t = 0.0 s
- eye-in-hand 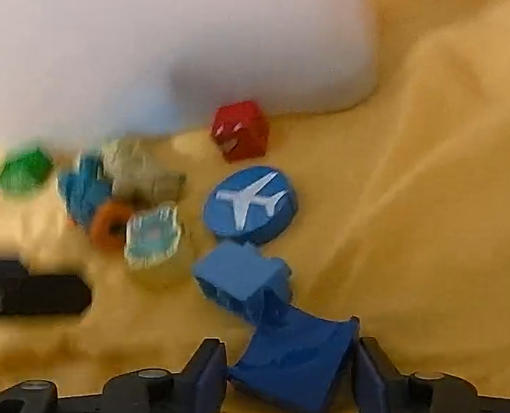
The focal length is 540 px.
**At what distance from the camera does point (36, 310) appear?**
158 mm

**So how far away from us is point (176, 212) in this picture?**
223 mm

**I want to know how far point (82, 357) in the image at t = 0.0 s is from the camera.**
198 mm

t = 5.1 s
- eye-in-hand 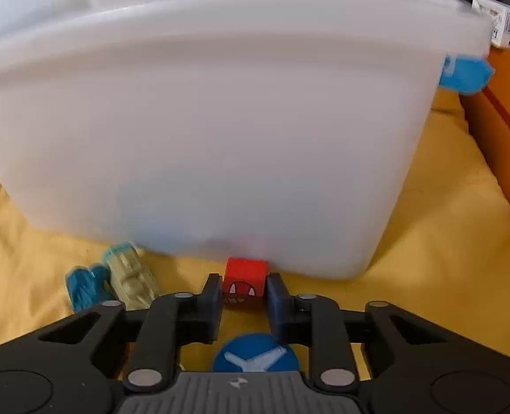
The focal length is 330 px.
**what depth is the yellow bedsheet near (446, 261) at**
160 mm

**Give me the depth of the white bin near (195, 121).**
108 mm

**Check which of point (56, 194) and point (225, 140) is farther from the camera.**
point (56, 194)

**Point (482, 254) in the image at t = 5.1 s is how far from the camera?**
160 mm

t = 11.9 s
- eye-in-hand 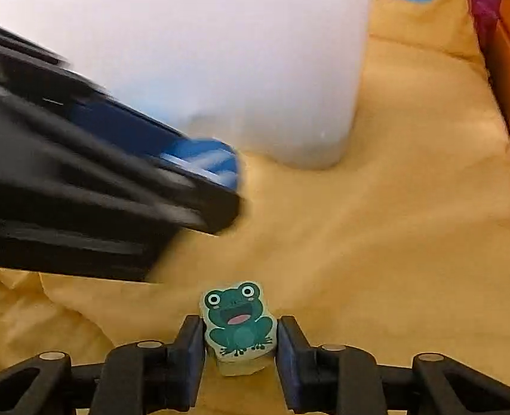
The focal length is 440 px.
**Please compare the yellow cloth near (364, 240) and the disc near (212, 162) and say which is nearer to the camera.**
the disc

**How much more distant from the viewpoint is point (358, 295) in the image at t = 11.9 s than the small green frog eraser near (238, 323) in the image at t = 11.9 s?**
56 mm

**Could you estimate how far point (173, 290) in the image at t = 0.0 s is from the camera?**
209 mm

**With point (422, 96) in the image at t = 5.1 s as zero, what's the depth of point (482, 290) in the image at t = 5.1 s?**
55 mm

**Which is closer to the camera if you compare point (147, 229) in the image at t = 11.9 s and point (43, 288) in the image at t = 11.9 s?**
point (147, 229) in the image at t = 11.9 s

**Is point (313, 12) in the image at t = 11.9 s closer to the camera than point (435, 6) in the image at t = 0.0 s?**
yep

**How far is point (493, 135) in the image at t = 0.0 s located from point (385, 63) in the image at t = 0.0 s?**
82 mm

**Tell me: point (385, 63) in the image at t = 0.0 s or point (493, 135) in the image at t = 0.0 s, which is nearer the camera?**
point (493, 135) in the image at t = 0.0 s

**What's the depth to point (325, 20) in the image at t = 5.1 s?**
67 mm

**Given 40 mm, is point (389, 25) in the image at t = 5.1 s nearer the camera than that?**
nope

